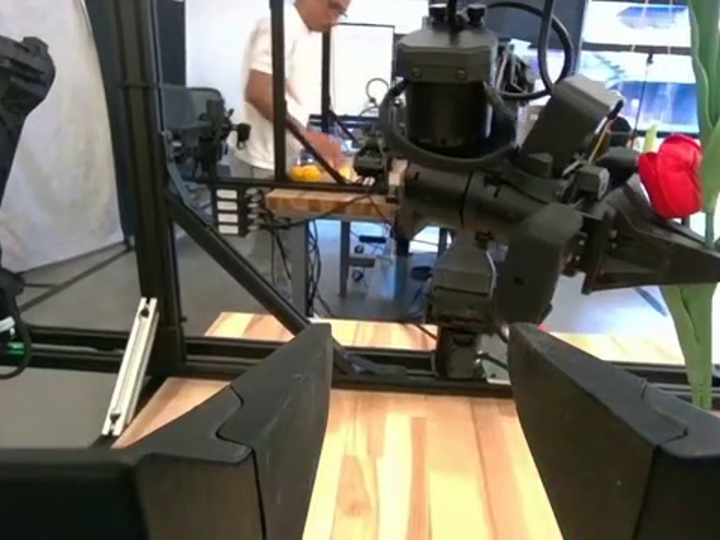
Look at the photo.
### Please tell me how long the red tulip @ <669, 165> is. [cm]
5

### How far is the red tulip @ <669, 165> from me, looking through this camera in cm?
26

